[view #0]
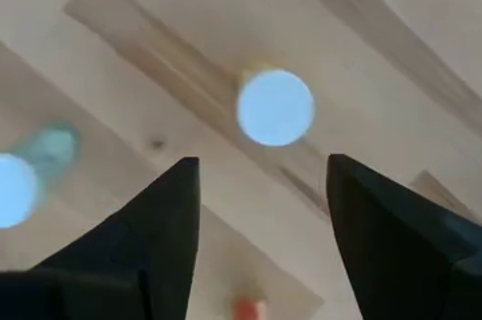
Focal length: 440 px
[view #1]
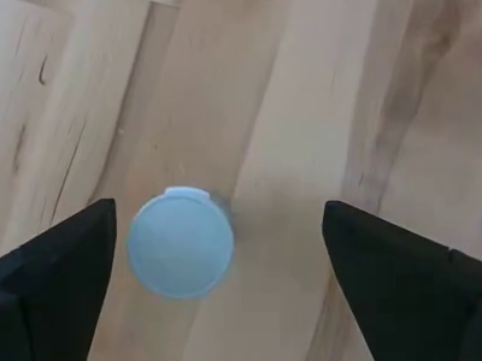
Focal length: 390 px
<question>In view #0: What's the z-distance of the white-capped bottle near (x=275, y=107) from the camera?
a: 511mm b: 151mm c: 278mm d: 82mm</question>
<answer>b: 151mm</answer>
